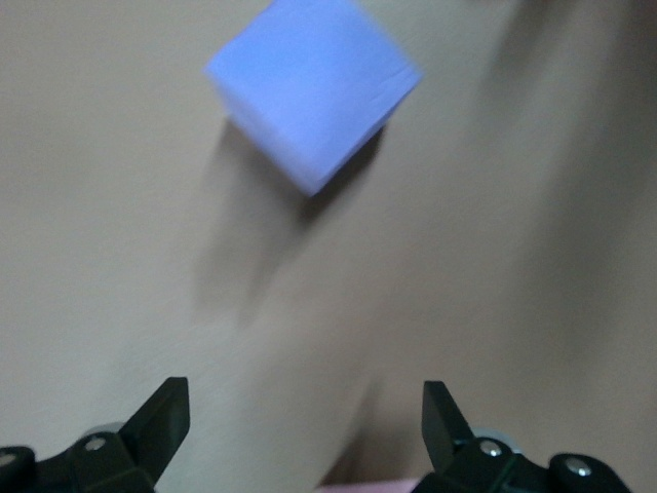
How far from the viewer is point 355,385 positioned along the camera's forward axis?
0.223 m

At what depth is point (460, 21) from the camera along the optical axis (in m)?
0.218

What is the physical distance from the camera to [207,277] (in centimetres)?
21.0

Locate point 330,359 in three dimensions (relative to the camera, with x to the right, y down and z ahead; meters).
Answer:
(-0.001, 0.060, 0.220)

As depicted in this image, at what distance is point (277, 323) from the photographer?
21.6 centimetres

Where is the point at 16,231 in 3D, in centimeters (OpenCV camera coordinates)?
(-15.8, -1.0, 19.9)

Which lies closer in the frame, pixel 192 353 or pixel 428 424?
pixel 428 424

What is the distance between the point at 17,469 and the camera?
9.5 centimetres

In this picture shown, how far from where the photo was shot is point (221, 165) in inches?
8.19

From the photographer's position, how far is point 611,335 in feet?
0.784

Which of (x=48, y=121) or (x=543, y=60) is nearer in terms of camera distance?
(x=48, y=121)

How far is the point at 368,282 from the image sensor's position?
220mm

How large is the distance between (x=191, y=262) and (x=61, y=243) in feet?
0.215

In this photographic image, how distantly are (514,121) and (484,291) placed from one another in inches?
3.85

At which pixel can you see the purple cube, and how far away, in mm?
[313, 90], 153 mm

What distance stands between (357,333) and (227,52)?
0.150 meters

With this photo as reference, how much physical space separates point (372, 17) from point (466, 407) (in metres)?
0.224

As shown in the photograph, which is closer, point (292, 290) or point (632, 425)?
point (292, 290)
